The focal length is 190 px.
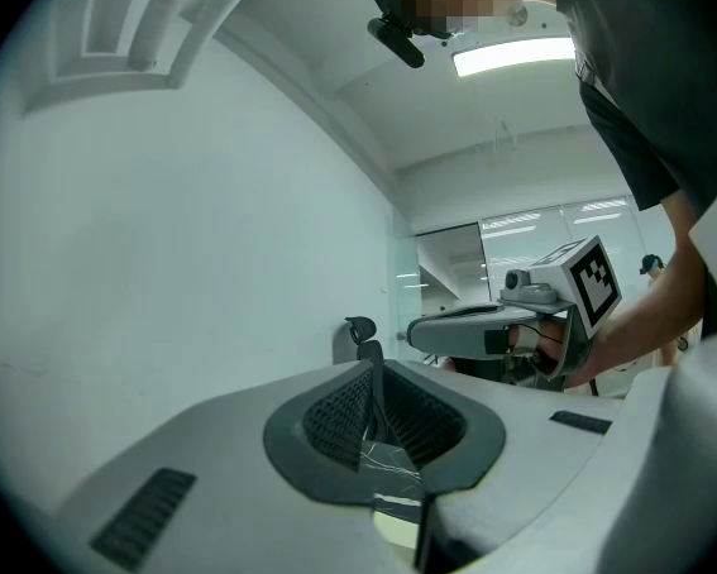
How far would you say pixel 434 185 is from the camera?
2.51 meters

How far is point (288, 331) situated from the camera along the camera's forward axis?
93.2 cm

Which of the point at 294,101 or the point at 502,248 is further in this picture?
the point at 502,248

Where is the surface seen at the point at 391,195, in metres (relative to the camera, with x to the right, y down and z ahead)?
(0.387, -1.102, 2.114)

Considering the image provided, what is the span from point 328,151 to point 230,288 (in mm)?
1156

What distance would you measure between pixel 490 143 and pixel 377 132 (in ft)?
5.54

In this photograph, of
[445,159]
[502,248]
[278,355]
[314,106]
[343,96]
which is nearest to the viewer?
[278,355]

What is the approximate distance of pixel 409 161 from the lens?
2580mm

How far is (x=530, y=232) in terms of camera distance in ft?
5.91

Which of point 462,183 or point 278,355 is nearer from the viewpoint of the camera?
point 278,355

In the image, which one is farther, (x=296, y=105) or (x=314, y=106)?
(x=314, y=106)

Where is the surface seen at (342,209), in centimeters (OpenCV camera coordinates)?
(-12.5, -56.6, 132.3)

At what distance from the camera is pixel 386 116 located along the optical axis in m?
1.87

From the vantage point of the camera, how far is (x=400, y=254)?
83.36 inches

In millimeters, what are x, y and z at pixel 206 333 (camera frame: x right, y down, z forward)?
(-568, 180, 615)

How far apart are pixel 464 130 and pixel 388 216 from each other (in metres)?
1.70

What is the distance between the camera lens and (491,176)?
204.2 centimetres

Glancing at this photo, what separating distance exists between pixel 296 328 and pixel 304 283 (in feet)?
0.78

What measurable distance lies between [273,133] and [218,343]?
1071mm

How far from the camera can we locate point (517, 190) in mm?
1848

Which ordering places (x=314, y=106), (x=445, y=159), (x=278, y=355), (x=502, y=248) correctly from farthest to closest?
(x=445, y=159) → (x=502, y=248) → (x=314, y=106) → (x=278, y=355)

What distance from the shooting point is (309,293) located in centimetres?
105.3

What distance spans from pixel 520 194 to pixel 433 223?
1.28 meters
